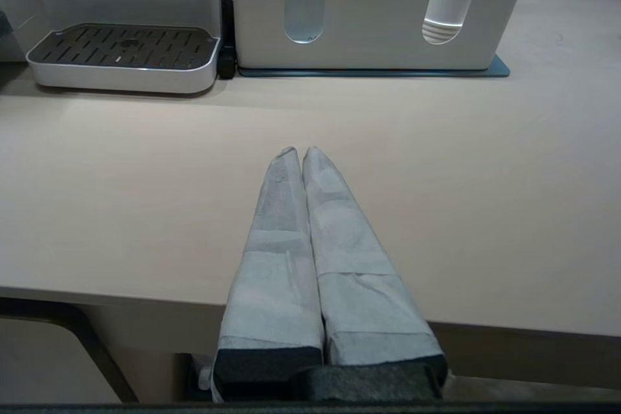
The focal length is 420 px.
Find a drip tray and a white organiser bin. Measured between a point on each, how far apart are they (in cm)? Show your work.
Drip tray: at (107, 56), depth ≈ 42.6 cm
White organiser bin: at (372, 39), depth ≈ 43.3 cm
Gap in the image plane ≈ 27.2 cm
Depth gap = 43.3 − 42.6 = 0.7 cm
Straight-line distance = √(gap in the image plane² + depth gap²) = √(27.2² + 0.7²) = 27.2 cm
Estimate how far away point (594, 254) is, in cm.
28.9
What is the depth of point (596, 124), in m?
0.400
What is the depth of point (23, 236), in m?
0.298
